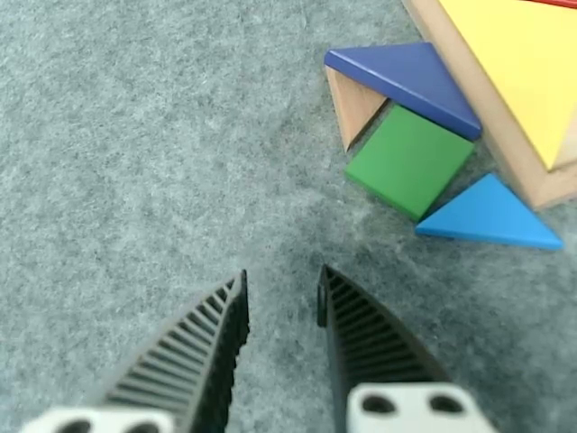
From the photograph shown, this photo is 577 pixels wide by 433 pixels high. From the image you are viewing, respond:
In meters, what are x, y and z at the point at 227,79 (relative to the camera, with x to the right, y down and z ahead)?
(-0.023, -0.060, 0.187)

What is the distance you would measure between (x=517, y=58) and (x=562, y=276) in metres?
0.080

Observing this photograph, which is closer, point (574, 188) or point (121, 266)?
point (574, 188)

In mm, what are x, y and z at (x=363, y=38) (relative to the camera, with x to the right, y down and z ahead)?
(37, -75, 179)

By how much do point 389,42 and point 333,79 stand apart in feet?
0.104

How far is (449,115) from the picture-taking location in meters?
0.151

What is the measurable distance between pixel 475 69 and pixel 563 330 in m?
0.097

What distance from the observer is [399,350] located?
9.0cm

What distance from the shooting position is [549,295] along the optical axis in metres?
0.133

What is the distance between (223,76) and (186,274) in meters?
0.091

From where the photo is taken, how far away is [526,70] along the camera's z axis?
15.0 centimetres

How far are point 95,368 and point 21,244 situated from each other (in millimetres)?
66

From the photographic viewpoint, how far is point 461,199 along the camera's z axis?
138 mm

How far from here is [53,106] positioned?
0.657 ft

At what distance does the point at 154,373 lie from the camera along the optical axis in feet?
0.278

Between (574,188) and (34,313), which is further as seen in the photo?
(34,313)

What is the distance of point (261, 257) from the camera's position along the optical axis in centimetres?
16.1

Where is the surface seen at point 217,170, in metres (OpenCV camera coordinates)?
(-0.026, -0.017, 0.174)

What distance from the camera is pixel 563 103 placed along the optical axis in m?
0.145

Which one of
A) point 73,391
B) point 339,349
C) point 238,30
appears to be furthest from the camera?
point 238,30

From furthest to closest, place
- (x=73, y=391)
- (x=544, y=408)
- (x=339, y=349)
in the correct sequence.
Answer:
1. (x=73, y=391)
2. (x=544, y=408)
3. (x=339, y=349)

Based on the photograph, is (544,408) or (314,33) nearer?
(544,408)

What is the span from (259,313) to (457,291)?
0.232ft
